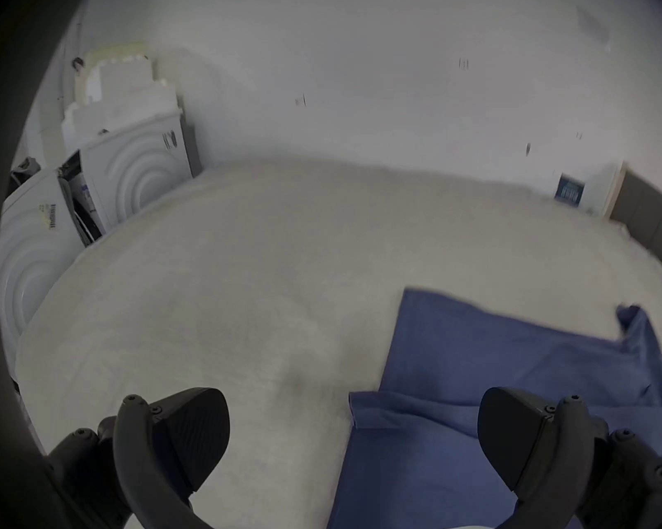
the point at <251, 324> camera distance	0.286 m
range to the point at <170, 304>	0.314 m
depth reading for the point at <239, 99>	0.866 m
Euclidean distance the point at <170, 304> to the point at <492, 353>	0.460 m
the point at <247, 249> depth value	0.415 m
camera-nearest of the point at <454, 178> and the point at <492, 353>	the point at <492, 353>
